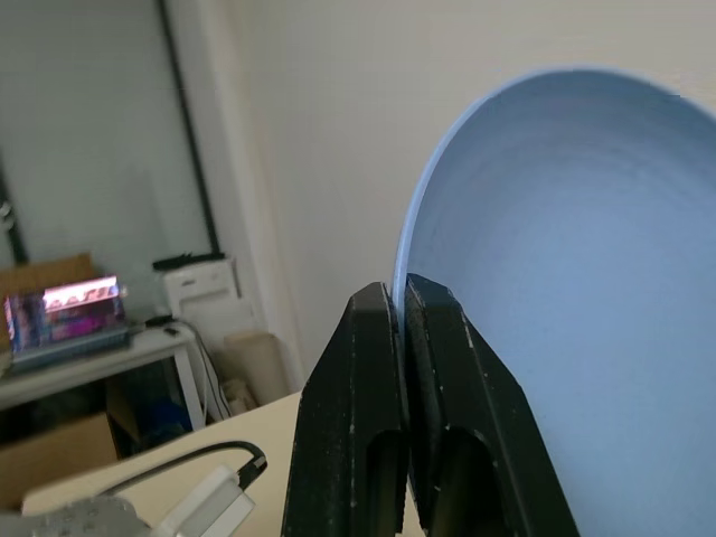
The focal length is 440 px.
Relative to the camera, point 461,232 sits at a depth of 12.2 cm.
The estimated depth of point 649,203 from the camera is 15.1 cm.
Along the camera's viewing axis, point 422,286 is 8.4 cm out.
